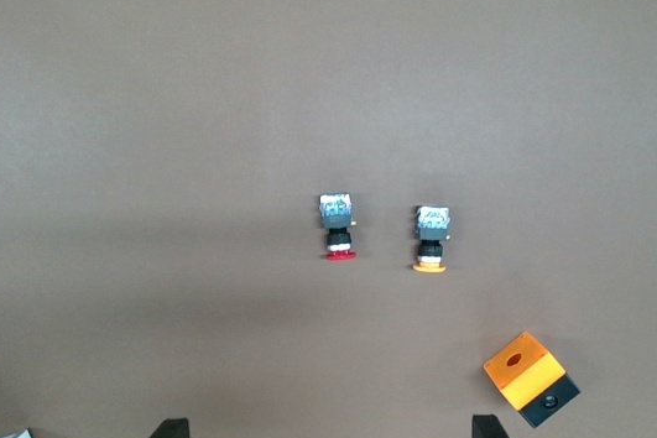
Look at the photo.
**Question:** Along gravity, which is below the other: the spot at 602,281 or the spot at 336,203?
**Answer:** The spot at 602,281.

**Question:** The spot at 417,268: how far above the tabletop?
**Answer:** Approx. 1.8 cm.

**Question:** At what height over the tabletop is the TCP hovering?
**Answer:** Approx. 42.1 cm.

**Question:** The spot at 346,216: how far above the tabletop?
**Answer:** Approx. 2.4 cm.

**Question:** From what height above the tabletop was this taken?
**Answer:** Approx. 57.3 cm.

